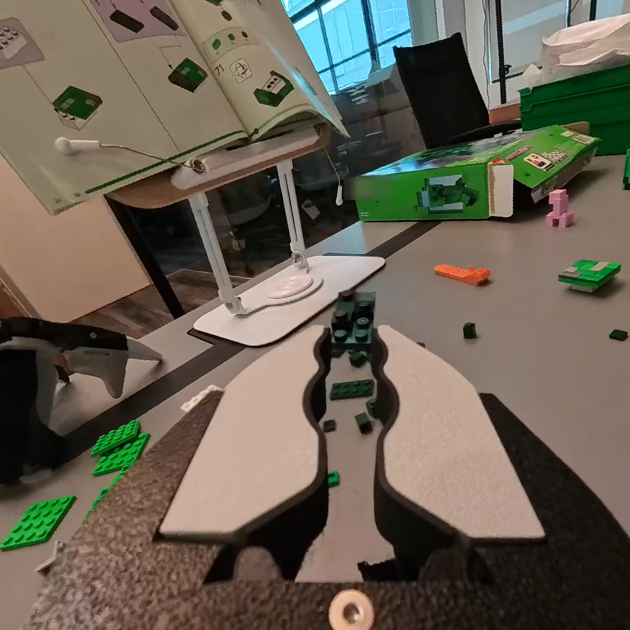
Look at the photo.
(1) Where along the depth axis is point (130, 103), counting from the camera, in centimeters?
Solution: About 32.1 centimeters
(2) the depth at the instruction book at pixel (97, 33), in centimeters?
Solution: About 31.6 centimeters
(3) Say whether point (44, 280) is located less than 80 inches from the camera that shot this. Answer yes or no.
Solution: No
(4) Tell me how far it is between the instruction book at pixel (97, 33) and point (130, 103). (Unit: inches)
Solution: About 1.9 inches
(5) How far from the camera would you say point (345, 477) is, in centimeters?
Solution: About 20.3 centimeters
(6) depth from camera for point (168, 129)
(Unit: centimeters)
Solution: About 33.3 centimeters
